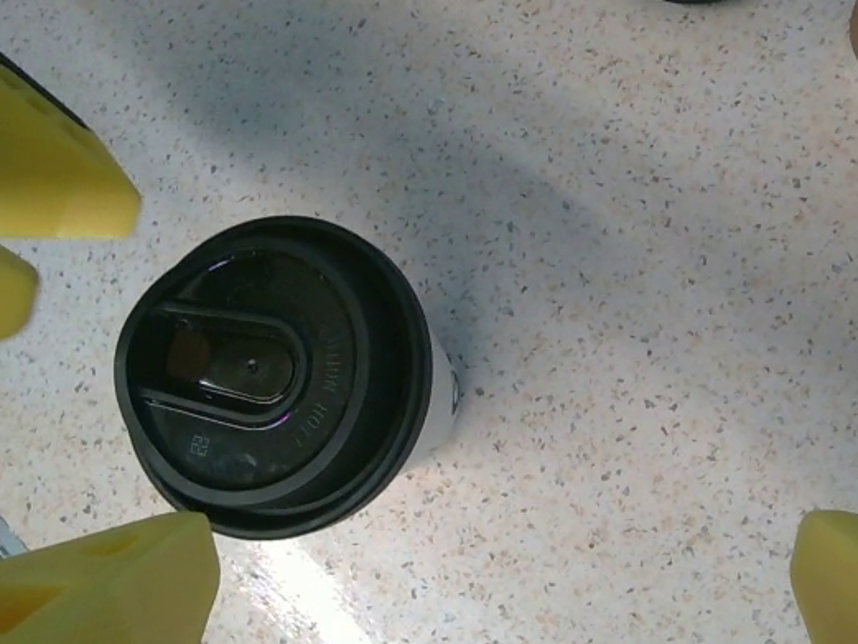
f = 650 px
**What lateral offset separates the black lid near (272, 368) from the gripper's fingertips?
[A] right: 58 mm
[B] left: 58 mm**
[B] left: 58 mm

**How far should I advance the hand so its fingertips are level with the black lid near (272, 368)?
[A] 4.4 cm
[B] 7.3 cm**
[B] 7.3 cm

